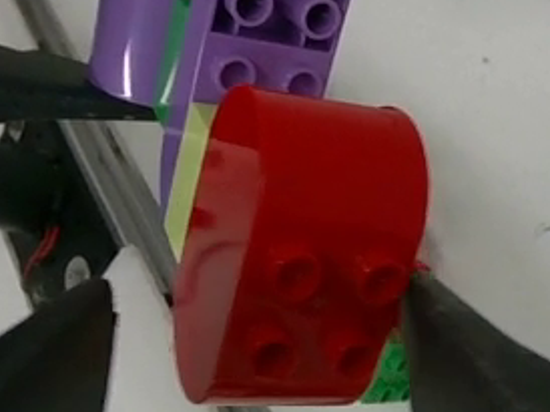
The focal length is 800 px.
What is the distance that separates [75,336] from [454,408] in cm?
5.7

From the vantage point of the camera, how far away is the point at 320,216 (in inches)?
5.30

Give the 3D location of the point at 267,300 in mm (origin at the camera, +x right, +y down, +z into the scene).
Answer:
(-1, 16, 138)

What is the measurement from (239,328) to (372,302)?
0.077ft

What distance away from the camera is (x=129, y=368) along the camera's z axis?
1.737 feet

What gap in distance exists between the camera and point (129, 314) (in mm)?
538

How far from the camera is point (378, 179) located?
0.138m

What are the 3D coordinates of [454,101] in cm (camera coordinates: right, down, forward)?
(8.8, -5.1, 38.7)

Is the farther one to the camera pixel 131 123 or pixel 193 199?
pixel 131 123

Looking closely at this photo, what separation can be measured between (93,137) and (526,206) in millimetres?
357

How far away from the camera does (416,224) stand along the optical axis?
0.460ft

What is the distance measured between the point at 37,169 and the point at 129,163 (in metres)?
0.076

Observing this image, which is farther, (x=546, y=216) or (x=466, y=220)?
(x=466, y=220)

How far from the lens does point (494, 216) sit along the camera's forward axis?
1.196 feet

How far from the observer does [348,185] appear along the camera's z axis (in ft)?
0.446

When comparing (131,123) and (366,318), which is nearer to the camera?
(366,318)

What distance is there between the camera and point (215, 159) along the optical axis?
0.513 ft

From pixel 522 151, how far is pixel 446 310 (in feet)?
0.845

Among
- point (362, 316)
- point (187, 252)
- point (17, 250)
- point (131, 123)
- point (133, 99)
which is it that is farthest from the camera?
point (17, 250)

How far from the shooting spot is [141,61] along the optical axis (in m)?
0.213

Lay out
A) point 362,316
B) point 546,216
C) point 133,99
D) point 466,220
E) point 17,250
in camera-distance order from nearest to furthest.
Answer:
point 362,316 → point 133,99 → point 546,216 → point 466,220 → point 17,250

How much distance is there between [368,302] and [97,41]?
12.4 cm

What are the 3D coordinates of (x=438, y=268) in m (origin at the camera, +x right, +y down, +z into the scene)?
(0.079, 0.030, 0.381)
